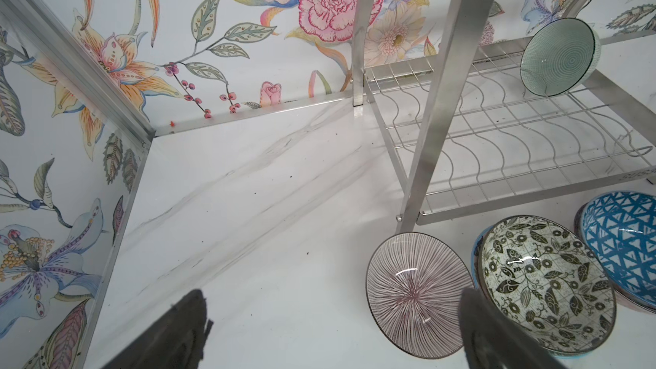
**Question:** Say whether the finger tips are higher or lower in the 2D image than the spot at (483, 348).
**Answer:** The finger tips are higher in the 2D image.

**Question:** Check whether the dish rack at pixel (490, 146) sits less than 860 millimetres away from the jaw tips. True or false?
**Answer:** true

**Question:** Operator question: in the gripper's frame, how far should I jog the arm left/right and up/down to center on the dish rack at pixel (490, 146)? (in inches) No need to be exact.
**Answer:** In gripper coordinates, pointing the fingers straight at the dish rack at pixel (490, 146) calls for a shift of 11 inches to the right and 4 inches down.

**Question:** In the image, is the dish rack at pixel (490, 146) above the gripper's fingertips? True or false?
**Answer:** True.

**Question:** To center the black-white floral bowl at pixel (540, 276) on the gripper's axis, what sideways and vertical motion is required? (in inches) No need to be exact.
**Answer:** Move the gripper 10 inches to the right and 6 inches down.

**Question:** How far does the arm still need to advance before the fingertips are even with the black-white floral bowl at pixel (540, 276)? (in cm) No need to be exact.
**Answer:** 14 centimetres from the fingertips.

